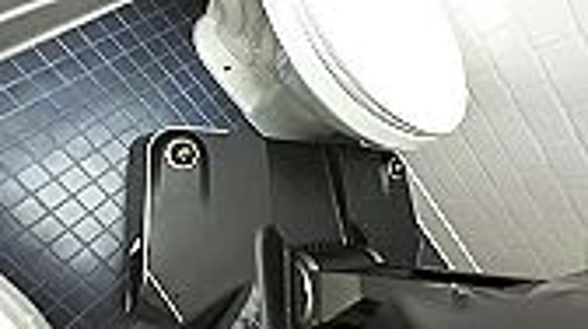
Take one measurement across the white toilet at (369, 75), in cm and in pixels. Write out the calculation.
True size ≈ 62.7 cm
Opposite edges: (215, 75), (463, 75)
Apparent size = 463 − 215 = 248 px
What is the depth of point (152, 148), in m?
0.520
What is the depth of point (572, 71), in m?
0.645
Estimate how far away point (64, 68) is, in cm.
71.8
